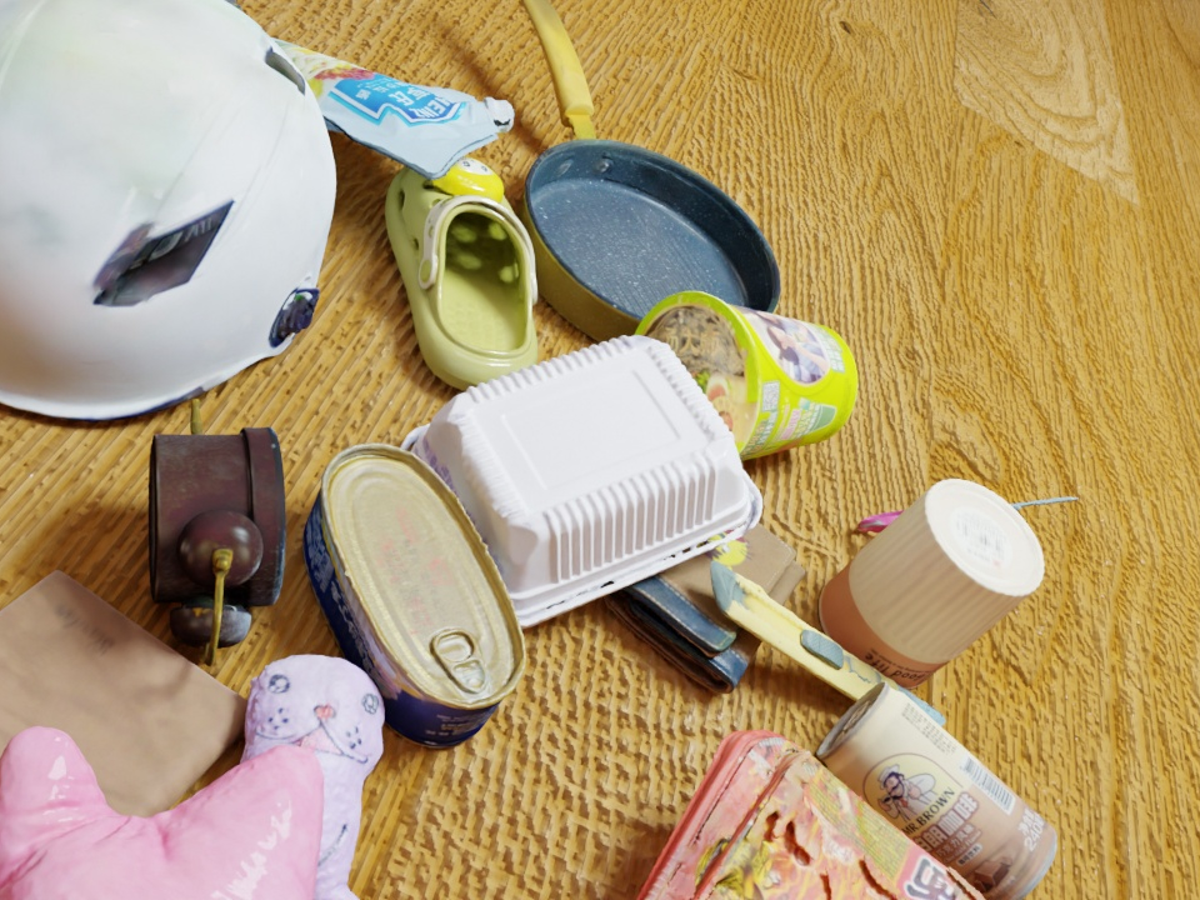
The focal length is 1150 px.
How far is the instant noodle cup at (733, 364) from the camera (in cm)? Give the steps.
Opposite edges: (684, 291), (813, 443)
Physical size parallel to the image plane ≈ 12.6 cm
Size in the image = √((813 - 684)² + (443 - 291)²) = 199 px
Depth = focal length × physical size / size in the image = 1150 × 12.6 / 199 = 72.8 cm
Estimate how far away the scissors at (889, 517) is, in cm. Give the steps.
Opposite edges: (856, 531), (1075, 496)
Physical size parallel to the image plane ≈ 14.2 cm
Size in the image = √((1075 - 856)² + (531 - 496)²) = 222 px
Depth = focal length × physical size / size in the image = 1150 × 14.2 / 222 = 73.6 cm
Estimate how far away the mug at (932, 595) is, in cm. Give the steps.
Opposite edges: (852, 653), (1016, 509)
Physical size parallel to the image plane ≈ 12.8 cm
Size in the image = √((1016 - 852)² + (653 - 509)²) = 218 px
Depth = focal length × physical size / size in the image = 1150 × 12.8 / 218 = 67.5 cm
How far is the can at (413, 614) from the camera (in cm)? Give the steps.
Opposite edges: (338, 453), (478, 731)
Physical size parallel to the image plane ≈ 15.0 cm
Size in the image = √((478 - 338)² + (731 - 453)²) = 311 px
Depth = focal length × physical size / size in the image = 1150 × 15.0 / 311 = 55.5 cm
